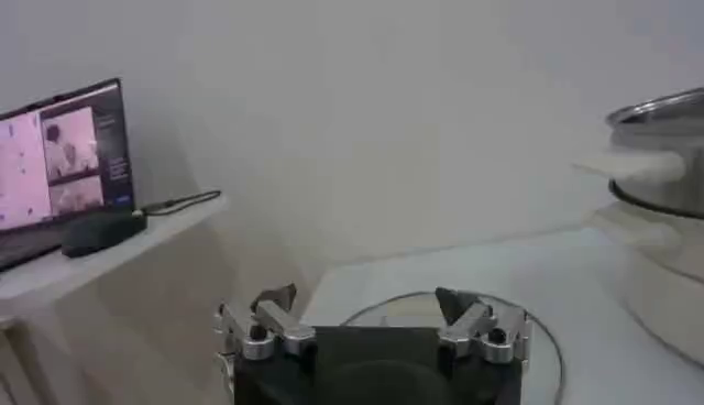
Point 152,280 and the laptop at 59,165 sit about 34.5 centimetres from each other.
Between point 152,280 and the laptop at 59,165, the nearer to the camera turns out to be the laptop at 59,165.
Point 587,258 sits 54.6 centimetres from the camera.
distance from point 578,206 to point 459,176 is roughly 21.5 centimetres
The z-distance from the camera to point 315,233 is 77.1 centimetres.
